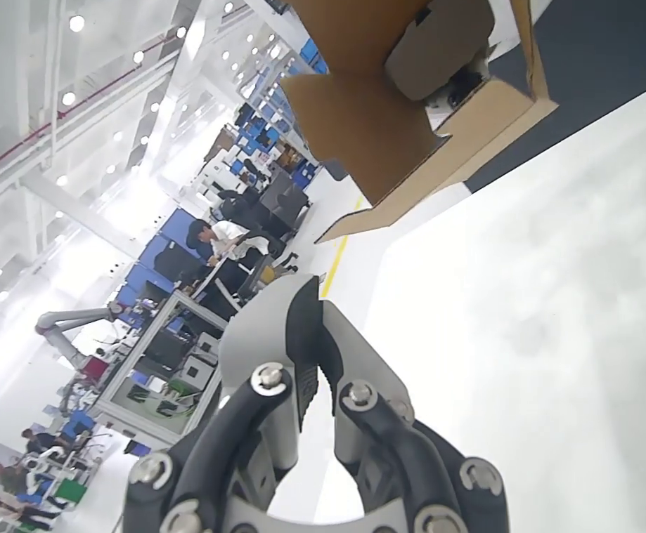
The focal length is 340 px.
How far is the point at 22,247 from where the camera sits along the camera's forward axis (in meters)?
6.115

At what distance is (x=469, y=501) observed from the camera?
63 millimetres

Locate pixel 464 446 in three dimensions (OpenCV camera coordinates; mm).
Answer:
(162, 204, 361)

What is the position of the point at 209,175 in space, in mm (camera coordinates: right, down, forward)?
(-1547, -1237, 4690)

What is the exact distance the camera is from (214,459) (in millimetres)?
66

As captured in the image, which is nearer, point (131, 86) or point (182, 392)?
point (182, 392)

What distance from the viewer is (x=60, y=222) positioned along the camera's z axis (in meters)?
6.320

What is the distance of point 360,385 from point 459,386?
392 millimetres

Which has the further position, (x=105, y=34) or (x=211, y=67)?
(x=211, y=67)

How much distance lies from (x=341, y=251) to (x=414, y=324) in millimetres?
2466

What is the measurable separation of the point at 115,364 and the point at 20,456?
4805 mm

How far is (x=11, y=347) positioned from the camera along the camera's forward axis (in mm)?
5619

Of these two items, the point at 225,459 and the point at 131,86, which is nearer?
the point at 225,459

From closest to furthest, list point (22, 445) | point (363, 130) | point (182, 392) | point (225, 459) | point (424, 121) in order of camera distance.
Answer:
point (225, 459), point (363, 130), point (424, 121), point (182, 392), point (22, 445)

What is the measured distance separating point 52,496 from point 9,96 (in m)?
6.275

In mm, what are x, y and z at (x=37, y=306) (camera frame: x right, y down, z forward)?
(-5469, 729, 6030)

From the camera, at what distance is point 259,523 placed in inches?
2.22

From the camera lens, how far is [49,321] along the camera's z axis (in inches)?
105.70

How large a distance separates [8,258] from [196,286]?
5.481 m

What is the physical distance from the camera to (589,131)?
53.0 centimetres

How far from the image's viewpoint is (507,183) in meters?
0.611

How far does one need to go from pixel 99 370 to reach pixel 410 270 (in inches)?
120.47

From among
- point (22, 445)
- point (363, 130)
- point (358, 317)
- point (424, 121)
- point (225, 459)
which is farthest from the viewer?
point (22, 445)
